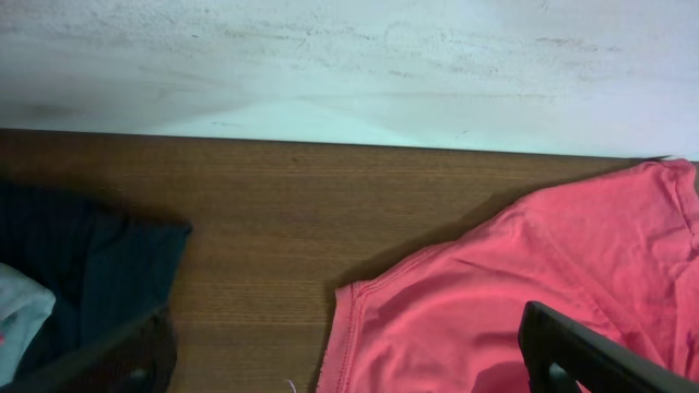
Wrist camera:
Operator: How far in front of the end effector tip, along its axis, is the wrinkled cloth at pixel 27,300? [cm] Roughly is fine. Write numbers in words.
Robot: Eight centimetres.
Operator: The T-shirt at pixel 585,250 or the dark garment at pixel 101,255: which one is nearer the fingertips?
Robot: The dark garment.
Operator: lateral offset of the wrinkled cloth at pixel 27,300 from the gripper fingers? [cm] Roughly is fine. Write numbers in words.
Robot: Eighteen centimetres to the left.
